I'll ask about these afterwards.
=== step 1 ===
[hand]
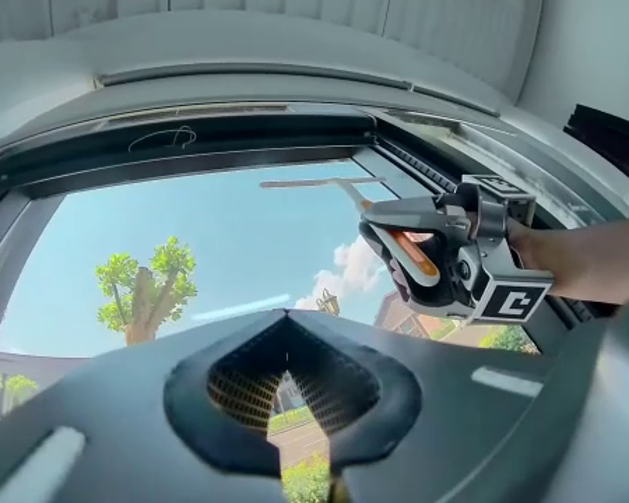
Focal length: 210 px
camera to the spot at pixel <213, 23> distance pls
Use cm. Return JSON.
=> {"estimate_cm": 53.8}
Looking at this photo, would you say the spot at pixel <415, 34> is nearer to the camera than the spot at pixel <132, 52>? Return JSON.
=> {"estimate": false}
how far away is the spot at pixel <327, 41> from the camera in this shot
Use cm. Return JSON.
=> {"estimate_cm": 79.1}
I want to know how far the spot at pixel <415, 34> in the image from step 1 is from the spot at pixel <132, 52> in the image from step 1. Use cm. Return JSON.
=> {"estimate_cm": 189.1}
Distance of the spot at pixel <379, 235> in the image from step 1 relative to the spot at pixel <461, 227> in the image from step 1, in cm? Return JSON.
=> {"estimate_cm": 7.9}
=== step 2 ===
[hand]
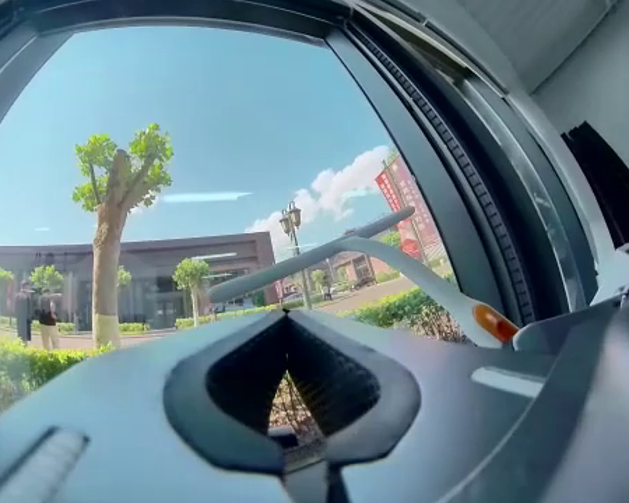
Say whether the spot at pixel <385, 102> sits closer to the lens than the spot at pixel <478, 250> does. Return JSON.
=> {"estimate": false}
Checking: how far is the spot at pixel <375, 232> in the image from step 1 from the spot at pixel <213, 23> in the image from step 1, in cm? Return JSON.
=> {"estimate_cm": 117.0}
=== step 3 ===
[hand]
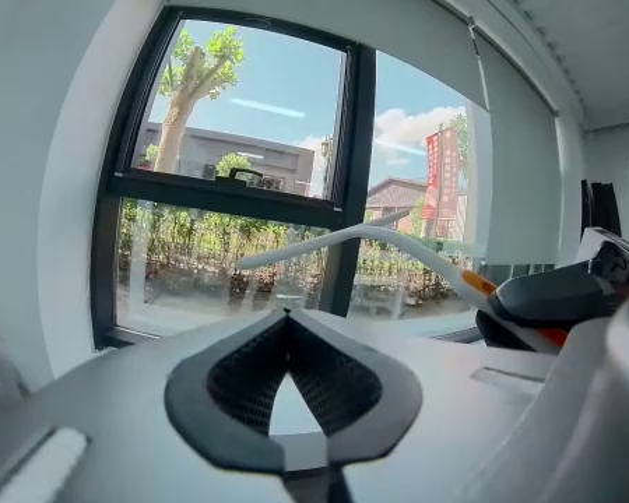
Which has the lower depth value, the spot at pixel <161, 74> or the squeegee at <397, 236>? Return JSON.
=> {"estimate": "squeegee at <397, 236>"}
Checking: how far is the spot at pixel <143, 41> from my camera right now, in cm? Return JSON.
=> {"estimate_cm": 36.7}
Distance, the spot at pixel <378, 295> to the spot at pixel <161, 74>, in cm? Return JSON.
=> {"estimate_cm": 130.3}
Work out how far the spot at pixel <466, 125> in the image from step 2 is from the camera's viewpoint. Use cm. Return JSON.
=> {"estimate_cm": 24.4}
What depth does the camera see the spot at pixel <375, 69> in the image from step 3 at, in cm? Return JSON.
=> {"estimate_cm": 67.9}
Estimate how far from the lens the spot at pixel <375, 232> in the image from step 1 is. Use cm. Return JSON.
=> {"estimate_cm": 22.0}
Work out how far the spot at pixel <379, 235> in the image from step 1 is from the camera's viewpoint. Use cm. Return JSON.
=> {"estimate_cm": 21.4}
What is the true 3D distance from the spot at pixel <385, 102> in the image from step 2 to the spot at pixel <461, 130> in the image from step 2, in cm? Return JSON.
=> {"estimate_cm": 14.1}
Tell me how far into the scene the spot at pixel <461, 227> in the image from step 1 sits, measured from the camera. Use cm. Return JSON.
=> {"estimate_cm": 17.8}
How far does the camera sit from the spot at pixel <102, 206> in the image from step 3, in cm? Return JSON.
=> {"estimate_cm": 49.0}
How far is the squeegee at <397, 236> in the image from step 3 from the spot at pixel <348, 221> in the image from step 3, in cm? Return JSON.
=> {"estimate_cm": 59.6}
